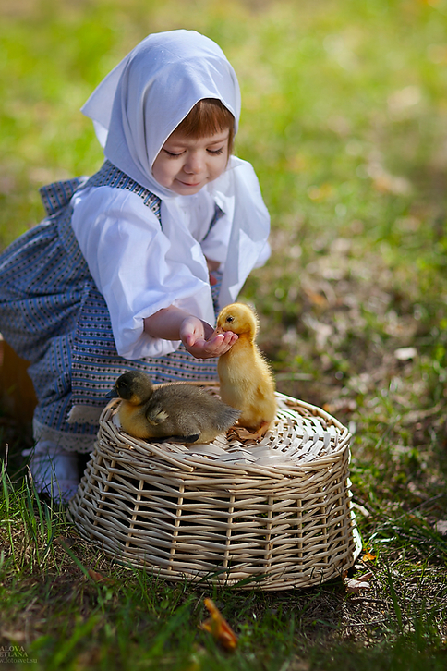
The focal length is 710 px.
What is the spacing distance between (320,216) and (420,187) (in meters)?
1.30

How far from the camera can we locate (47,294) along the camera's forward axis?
3101mm

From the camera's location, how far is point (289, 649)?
2054 mm

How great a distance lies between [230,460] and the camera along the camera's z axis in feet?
7.69

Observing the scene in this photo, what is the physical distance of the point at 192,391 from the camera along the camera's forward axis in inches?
99.7

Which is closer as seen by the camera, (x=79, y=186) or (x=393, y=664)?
(x=393, y=664)

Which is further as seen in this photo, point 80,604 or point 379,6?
point 379,6

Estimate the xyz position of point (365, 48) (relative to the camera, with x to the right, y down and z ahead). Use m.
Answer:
(1.64, -3.31, 8.18)

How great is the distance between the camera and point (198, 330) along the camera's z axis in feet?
8.51

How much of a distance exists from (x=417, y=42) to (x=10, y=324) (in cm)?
705

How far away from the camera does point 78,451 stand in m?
3.03

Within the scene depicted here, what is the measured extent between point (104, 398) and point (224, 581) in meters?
0.94

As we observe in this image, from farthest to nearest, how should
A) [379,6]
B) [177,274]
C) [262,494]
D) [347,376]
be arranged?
[379,6] > [347,376] > [177,274] > [262,494]

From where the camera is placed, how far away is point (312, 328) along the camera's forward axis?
13.9 ft

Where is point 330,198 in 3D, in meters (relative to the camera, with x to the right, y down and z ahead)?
(0.81, -1.04, 5.39)

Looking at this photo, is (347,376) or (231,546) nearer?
(231,546)

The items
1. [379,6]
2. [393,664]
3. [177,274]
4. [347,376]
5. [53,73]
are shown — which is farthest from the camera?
[379,6]

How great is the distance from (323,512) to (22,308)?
5.15 ft

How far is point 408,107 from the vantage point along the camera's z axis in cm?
711

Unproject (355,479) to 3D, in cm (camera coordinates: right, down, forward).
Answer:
(60, 65, 321)

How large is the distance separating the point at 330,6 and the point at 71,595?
8.85 meters

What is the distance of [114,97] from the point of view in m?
3.06

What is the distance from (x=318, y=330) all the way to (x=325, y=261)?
0.75 metres
